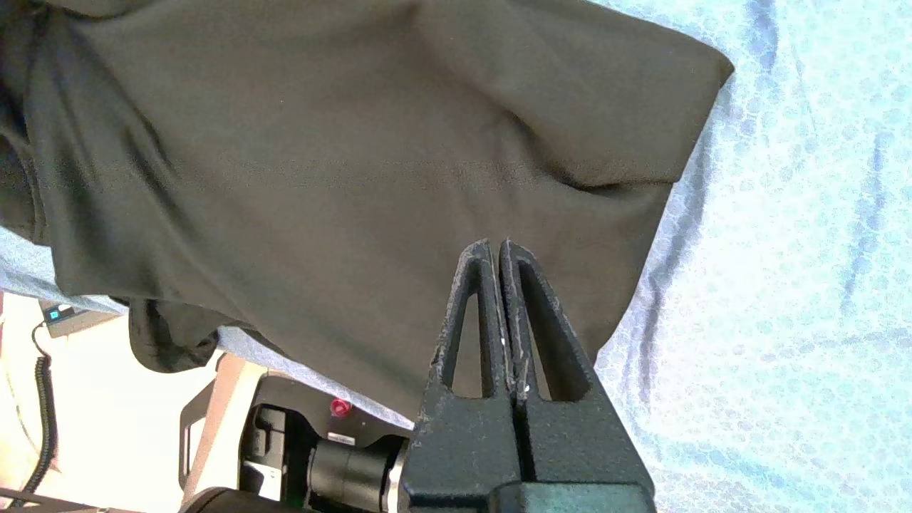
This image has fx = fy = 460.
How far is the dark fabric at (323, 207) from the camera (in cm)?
22.5
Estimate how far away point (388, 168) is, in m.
0.209
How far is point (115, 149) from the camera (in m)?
0.237
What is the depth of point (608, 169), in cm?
19.5
